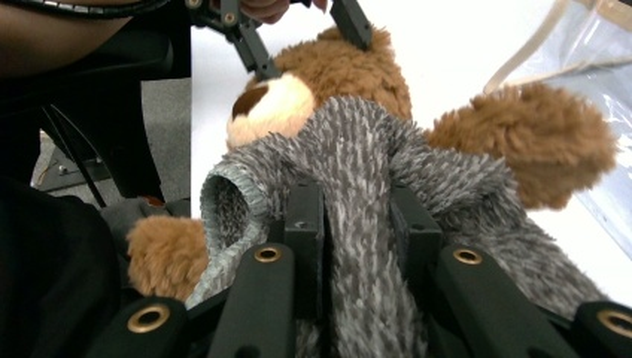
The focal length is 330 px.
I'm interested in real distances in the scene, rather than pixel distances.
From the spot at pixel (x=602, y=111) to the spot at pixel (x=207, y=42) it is 45 cm.
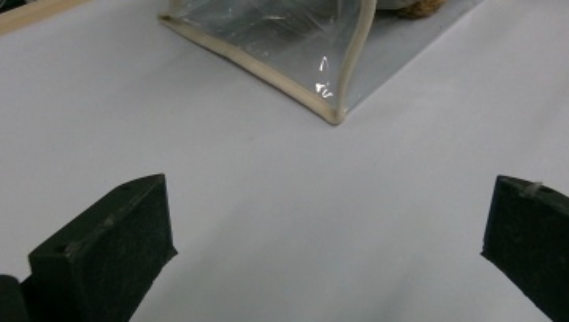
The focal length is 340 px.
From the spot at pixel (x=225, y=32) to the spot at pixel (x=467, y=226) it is 25 cm.
